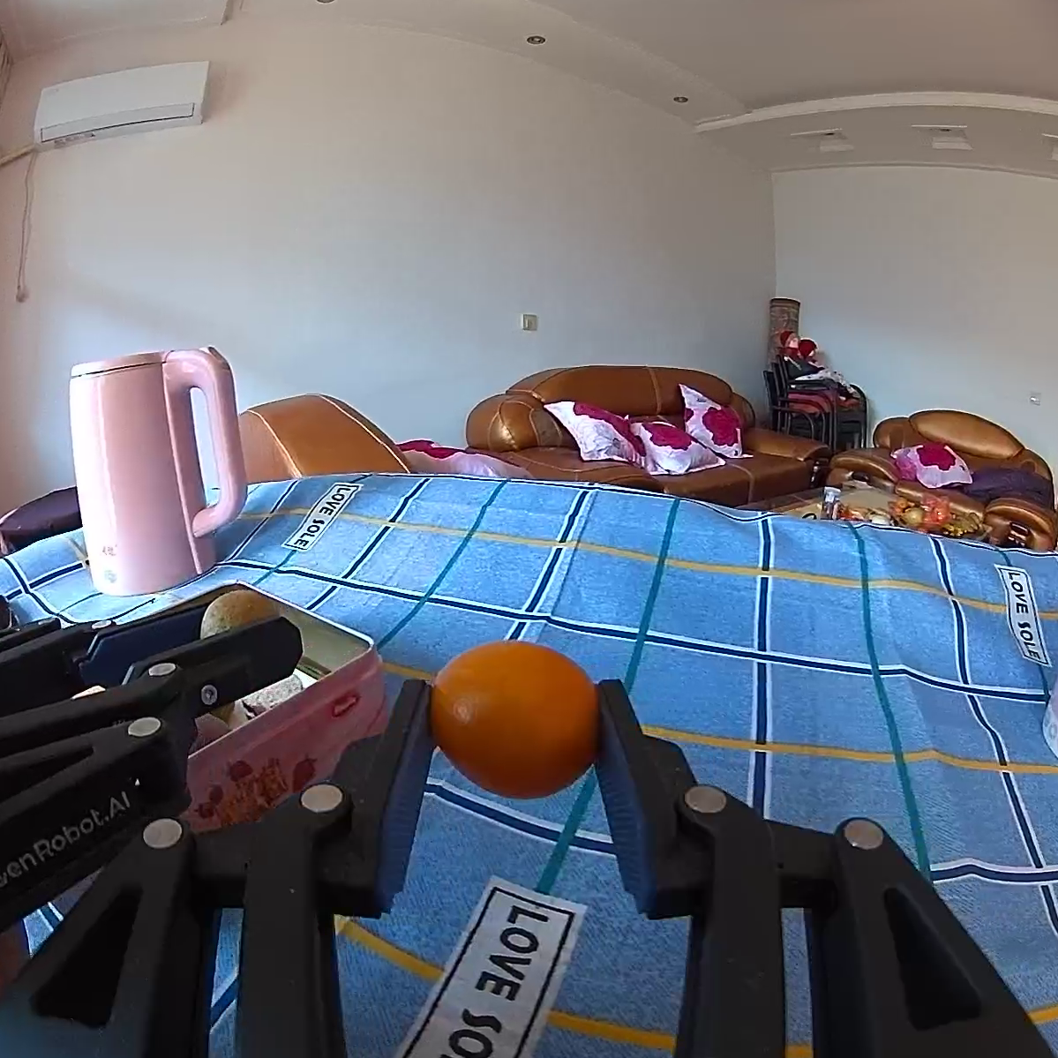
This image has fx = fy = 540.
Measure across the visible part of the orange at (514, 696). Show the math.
True span ≈ 3.3 cm
Opposite edges: (514, 641), (514, 797)
Span in the image = 797 − 641 = 156 px
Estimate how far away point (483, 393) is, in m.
2.712
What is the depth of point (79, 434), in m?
0.368
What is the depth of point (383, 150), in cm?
201.1
